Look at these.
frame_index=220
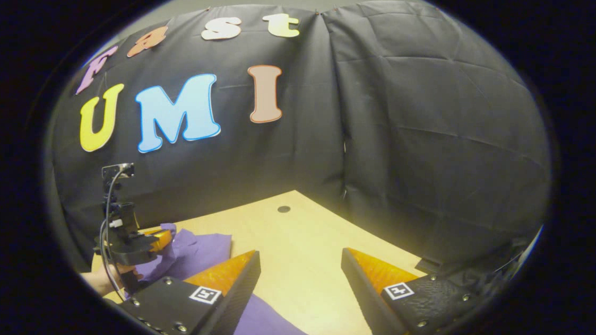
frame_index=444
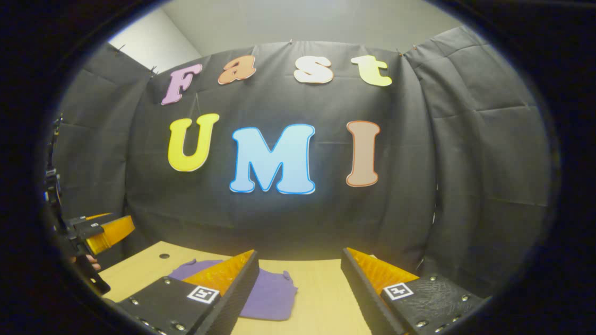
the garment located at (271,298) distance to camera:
340 mm
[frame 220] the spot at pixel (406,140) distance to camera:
540 mm
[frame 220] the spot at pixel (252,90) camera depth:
618 mm
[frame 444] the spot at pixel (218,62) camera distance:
754 mm
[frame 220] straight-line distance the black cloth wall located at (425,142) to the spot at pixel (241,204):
808 mm
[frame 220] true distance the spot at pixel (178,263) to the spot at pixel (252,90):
738 mm
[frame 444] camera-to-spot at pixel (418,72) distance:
577 mm
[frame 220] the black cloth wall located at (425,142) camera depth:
476 mm
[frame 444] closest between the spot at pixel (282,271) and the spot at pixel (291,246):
The spot at pixel (282,271)
